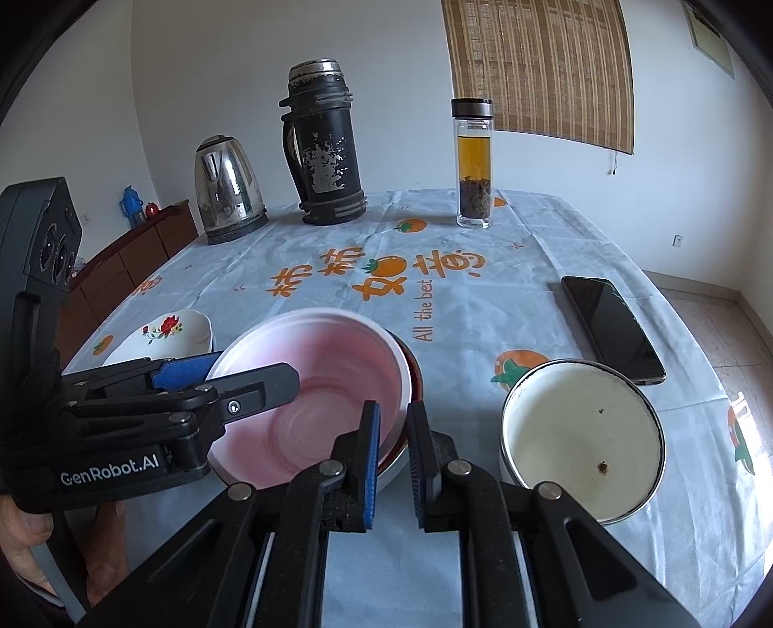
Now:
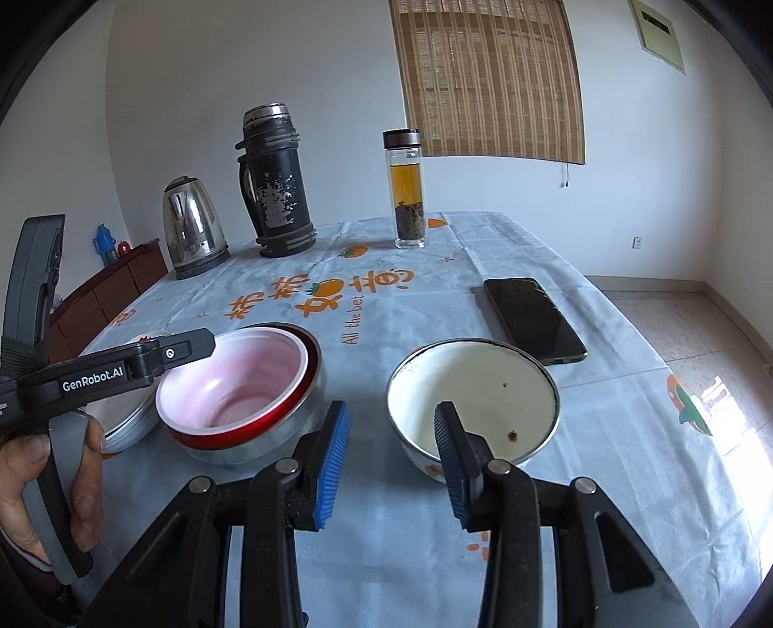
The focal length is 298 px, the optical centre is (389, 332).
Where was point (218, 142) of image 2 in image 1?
[255, 102]
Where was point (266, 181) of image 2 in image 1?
[314, 143]
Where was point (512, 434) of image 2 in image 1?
[603, 465]
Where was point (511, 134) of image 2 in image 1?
[561, 114]
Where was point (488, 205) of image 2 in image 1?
[534, 184]
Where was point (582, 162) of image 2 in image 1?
[631, 152]
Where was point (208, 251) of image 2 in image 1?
[244, 215]
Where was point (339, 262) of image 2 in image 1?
[396, 236]
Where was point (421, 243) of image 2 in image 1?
[484, 223]
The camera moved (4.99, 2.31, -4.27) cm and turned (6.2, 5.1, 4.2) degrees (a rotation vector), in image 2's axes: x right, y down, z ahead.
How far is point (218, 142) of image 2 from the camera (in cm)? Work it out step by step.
Match in image 1: (255, 102)
Lens distortion: too large to triangulate
Depth ≈ 149.1 cm
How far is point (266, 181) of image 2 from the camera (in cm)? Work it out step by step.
Match in image 1: (314, 143)
Lens distortion: too large to triangulate
Depth ≈ 50.1 cm
